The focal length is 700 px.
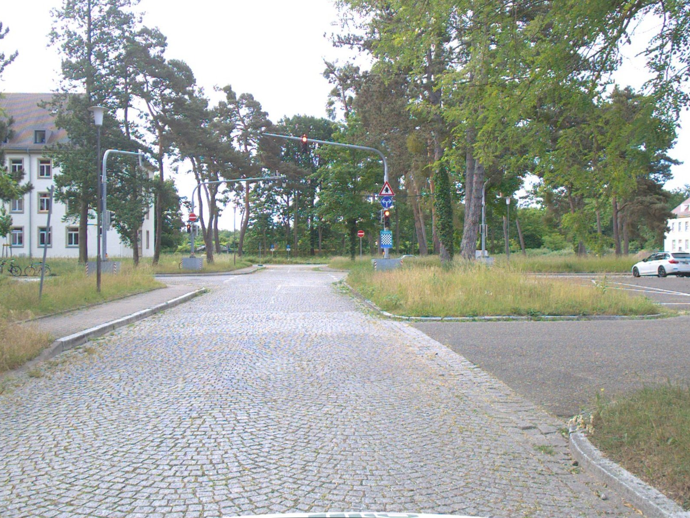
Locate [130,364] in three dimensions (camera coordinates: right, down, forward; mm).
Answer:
(-2994, 1399, 9620)

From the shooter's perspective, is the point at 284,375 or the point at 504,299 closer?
the point at 284,375

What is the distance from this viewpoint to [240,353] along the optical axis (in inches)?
409

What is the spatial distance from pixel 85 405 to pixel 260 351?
3710 mm

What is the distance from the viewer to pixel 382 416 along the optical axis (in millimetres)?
6526

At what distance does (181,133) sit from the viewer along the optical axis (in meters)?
52.7

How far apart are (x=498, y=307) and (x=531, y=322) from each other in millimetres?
1628

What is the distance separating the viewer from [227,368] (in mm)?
9036

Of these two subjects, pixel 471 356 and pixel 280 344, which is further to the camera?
pixel 280 344

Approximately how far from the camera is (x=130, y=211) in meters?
47.3

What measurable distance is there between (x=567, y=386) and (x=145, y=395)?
4817 millimetres

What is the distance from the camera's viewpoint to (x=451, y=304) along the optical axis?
56.5 ft

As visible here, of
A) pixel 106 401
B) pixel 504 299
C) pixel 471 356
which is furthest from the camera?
pixel 504 299

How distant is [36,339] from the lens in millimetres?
10717

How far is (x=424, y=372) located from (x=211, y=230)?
209ft

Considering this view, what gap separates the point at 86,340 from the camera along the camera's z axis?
12.5m

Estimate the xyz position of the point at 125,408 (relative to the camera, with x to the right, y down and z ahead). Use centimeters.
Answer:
(-218, 142, 688)

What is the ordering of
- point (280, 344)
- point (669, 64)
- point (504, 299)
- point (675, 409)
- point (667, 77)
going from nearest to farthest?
point (669, 64)
point (675, 409)
point (667, 77)
point (280, 344)
point (504, 299)

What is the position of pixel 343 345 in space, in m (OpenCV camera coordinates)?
(-0.03, 1.36, 11.47)

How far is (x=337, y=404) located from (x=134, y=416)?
1.98 metres

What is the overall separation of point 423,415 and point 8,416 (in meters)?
4.02

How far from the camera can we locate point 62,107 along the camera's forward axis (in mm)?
52550

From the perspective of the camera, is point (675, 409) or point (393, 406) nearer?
point (675, 409)
